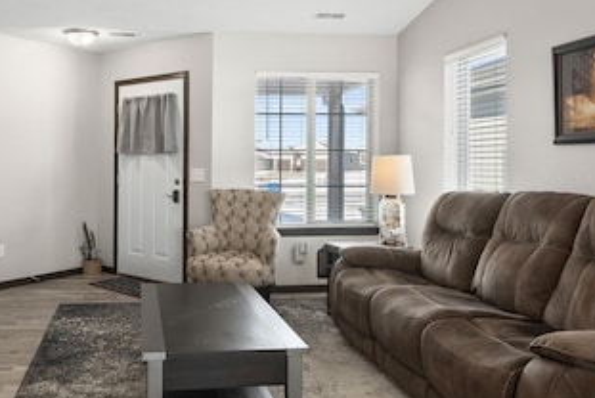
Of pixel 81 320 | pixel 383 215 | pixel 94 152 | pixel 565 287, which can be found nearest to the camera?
pixel 565 287

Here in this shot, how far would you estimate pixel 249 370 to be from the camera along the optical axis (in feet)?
7.67

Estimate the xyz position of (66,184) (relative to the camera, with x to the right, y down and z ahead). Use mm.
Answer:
(-2458, -146, 5447)

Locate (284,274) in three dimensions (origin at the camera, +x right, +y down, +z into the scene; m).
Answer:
(-0.17, 0.69, 5.21)

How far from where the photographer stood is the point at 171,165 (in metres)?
5.24

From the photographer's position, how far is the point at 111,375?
3053 mm

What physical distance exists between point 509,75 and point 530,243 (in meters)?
1.32

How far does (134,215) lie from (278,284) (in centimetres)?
163

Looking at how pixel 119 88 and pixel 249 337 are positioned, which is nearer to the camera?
pixel 249 337

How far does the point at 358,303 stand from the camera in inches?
139

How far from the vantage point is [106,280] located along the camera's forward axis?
535cm

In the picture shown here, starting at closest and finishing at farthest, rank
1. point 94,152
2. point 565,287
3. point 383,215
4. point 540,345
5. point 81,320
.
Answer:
point 540,345 < point 565,287 < point 81,320 < point 383,215 < point 94,152

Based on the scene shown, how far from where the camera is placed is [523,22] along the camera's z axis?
150 inches

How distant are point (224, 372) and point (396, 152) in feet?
11.6

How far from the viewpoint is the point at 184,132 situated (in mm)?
5135

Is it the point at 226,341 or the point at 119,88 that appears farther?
the point at 119,88

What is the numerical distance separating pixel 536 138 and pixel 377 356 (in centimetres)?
170

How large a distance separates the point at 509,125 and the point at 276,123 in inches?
79.9

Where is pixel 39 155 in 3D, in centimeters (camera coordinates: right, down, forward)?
(-262, -43, 514)

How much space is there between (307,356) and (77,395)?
1.46m

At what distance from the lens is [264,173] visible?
5220 millimetres

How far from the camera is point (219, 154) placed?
5.01 m

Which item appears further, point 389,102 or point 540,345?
point 389,102
